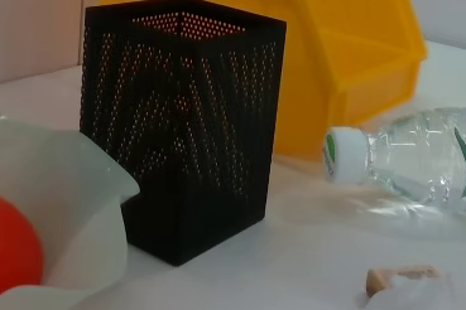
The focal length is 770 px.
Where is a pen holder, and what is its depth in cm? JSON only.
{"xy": [182, 72], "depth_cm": 34.0}
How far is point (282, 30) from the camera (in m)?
0.384
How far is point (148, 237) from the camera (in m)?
0.369
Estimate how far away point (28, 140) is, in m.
0.371
